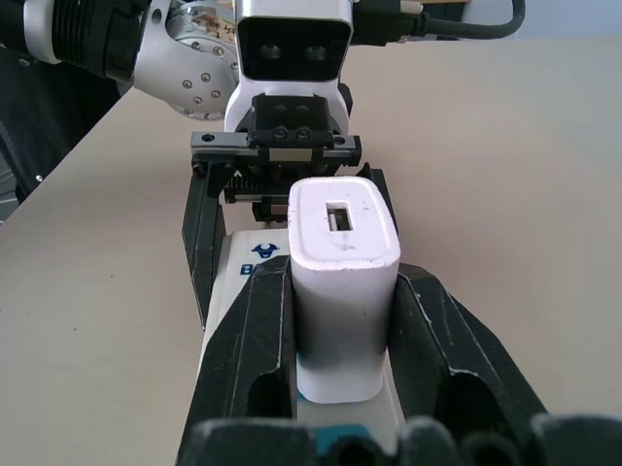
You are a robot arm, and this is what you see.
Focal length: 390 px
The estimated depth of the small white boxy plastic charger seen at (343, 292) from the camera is 7.9 cm.
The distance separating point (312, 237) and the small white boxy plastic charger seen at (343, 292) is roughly 1.4 cm.
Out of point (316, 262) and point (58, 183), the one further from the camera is point (58, 183).
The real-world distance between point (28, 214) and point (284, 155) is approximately 20.5 cm.
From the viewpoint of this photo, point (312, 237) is 8.3 cm away.
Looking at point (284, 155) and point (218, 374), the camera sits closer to point (218, 374).
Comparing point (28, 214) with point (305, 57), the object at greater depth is point (28, 214).
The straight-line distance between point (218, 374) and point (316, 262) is 2.8 cm.
